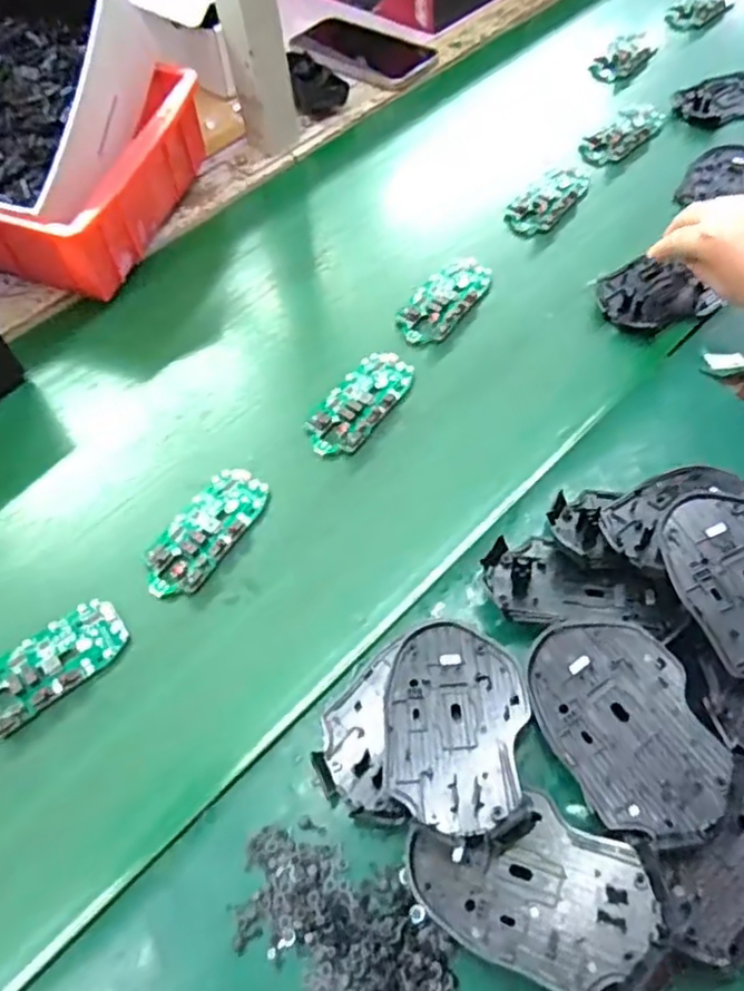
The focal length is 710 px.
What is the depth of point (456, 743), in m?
0.365
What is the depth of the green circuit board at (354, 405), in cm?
51.3
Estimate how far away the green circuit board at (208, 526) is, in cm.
46.5
